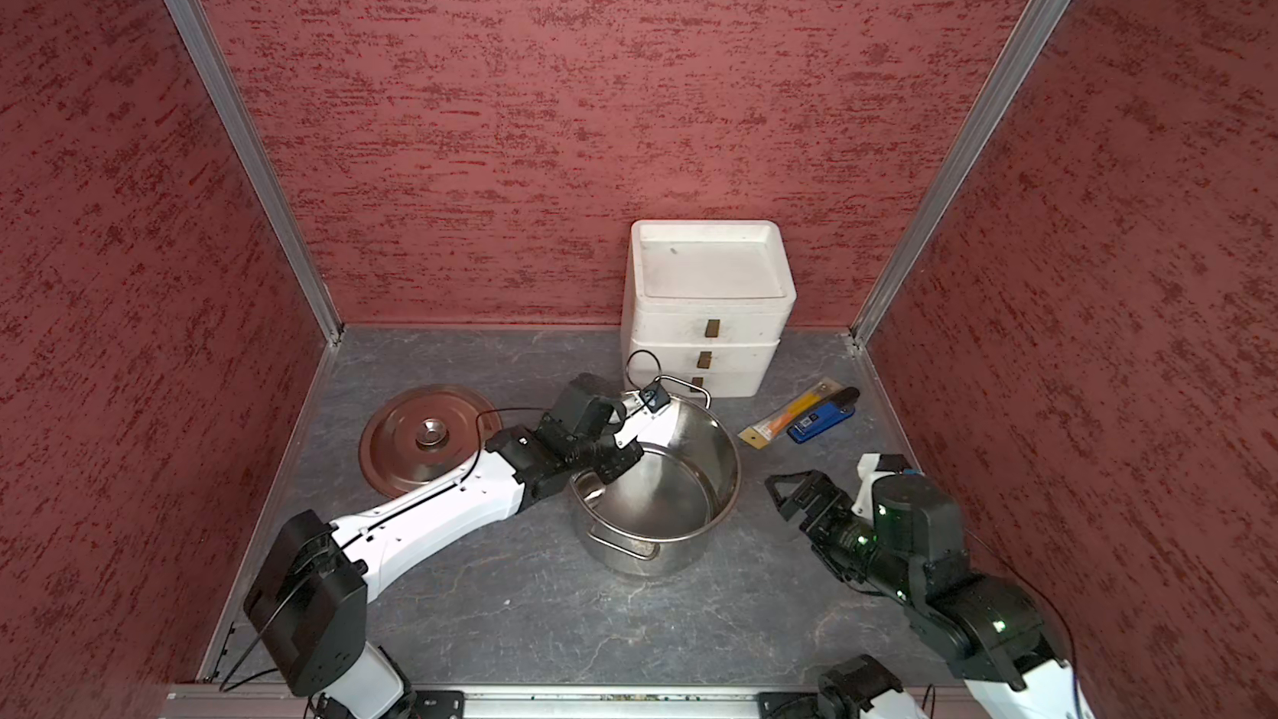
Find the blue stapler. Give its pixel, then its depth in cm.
(841, 405), 106.2 cm
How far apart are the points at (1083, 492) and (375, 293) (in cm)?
124.6
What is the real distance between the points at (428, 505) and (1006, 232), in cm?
95.1
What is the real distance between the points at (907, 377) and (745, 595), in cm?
58.8
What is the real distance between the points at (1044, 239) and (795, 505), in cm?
57.3
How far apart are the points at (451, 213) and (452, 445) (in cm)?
43.6
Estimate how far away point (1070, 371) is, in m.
0.753
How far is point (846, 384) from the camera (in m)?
1.152
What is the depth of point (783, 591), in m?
0.872
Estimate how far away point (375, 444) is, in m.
1.032
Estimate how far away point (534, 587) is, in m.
0.873
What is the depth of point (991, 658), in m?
0.439
